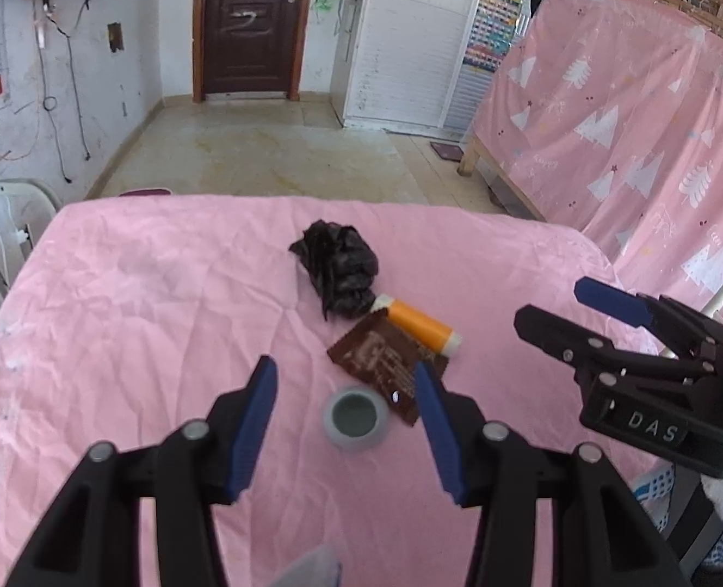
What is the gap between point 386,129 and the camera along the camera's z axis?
2277mm

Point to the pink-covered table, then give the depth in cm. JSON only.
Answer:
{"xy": [134, 326], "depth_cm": 16.7}

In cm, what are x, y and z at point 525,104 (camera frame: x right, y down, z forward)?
(87.5, -98.2, 140.2)

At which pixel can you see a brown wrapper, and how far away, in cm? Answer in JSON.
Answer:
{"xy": [378, 361], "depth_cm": 17.2}

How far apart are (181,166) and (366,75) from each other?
1.348 meters

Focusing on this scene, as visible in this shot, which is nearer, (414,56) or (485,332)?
(485,332)

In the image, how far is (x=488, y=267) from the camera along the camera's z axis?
266mm

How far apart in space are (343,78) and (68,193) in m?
1.932

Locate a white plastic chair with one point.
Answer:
[17,187]

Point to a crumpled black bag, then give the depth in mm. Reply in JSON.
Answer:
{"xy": [338, 269], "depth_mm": 189}

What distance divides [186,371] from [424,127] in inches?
101.88

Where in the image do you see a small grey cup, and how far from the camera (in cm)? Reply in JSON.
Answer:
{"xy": [355, 418], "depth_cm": 16.2}

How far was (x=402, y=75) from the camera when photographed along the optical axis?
197.2cm

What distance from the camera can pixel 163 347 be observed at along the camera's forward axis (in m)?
0.164

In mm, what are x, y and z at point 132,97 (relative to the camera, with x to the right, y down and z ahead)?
(-1477, -1285, 1524)

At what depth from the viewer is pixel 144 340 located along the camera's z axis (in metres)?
0.164

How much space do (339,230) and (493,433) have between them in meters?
0.152

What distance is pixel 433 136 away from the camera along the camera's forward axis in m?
2.374

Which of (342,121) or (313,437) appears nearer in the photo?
(313,437)

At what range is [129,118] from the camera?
155.9cm

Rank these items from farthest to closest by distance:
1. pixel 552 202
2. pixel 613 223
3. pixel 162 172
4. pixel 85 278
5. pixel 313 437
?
1. pixel 162 172
2. pixel 552 202
3. pixel 613 223
4. pixel 85 278
5. pixel 313 437

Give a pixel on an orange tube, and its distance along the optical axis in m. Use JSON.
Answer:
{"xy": [419, 326], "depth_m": 0.193}

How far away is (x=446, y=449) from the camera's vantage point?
0.082 m
